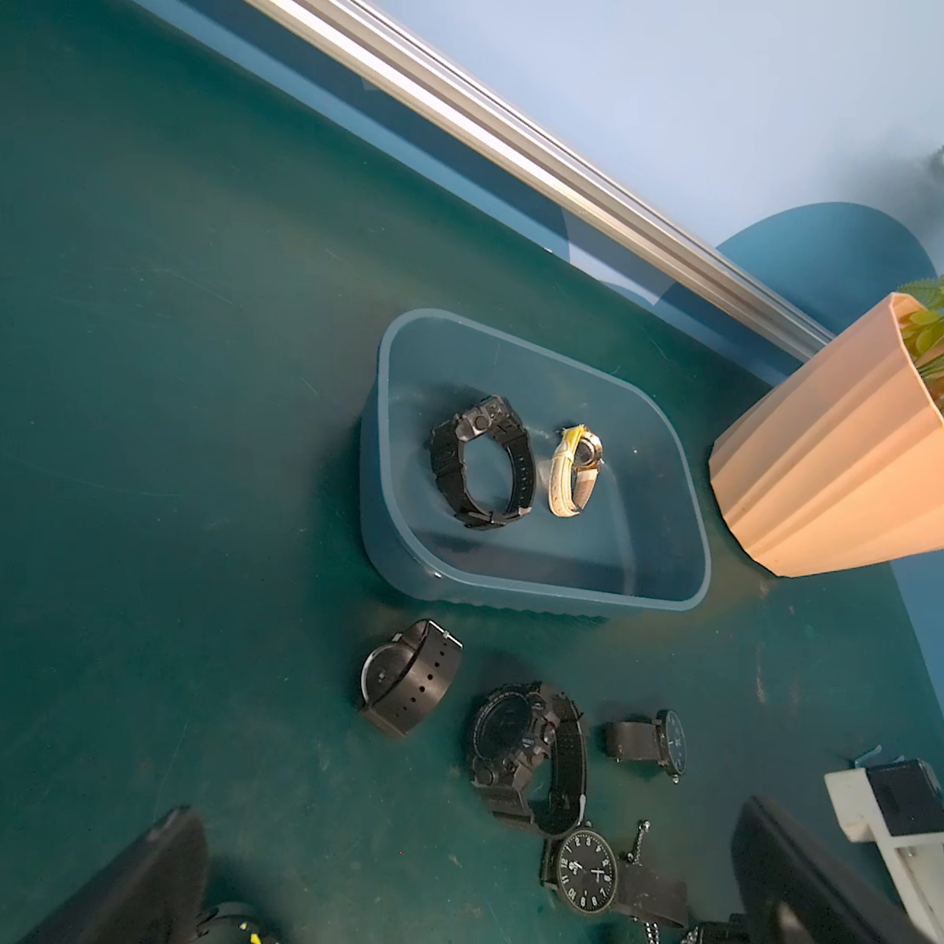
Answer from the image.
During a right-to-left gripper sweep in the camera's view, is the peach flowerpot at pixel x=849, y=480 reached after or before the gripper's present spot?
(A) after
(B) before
(B)
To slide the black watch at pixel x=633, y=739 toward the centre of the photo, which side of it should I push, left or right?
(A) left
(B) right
(B)
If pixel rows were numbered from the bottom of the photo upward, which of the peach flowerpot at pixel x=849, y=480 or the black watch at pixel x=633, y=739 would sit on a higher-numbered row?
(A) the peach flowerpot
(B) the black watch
(A)
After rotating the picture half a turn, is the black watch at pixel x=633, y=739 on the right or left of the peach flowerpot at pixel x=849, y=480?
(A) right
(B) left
(A)
